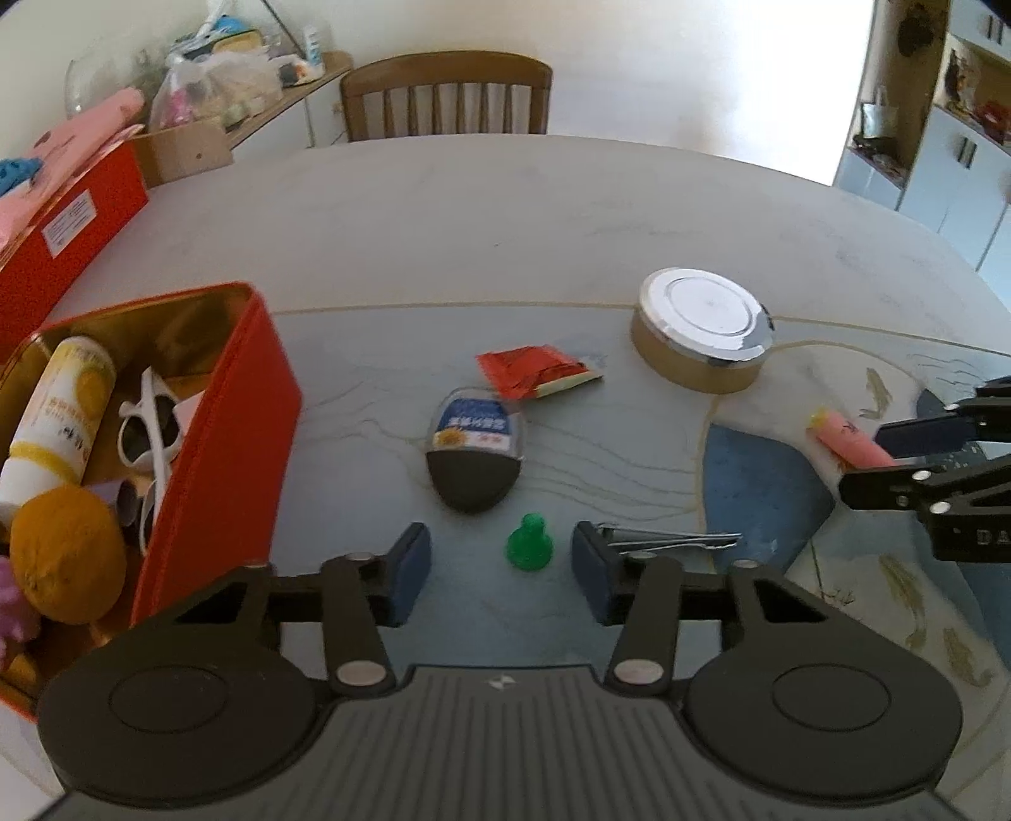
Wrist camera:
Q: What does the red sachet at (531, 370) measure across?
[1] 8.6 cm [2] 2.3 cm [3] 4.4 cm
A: 2
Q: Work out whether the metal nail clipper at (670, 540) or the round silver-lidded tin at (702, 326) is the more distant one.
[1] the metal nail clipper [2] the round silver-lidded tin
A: 2
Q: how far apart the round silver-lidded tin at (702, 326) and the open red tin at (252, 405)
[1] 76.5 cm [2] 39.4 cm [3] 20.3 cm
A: 3
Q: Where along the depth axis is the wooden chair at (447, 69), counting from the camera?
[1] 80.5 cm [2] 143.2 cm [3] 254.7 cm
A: 1
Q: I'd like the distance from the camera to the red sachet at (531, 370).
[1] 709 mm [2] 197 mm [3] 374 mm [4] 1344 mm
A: 2
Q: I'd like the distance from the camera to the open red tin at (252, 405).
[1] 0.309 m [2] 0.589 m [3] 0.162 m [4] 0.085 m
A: 3
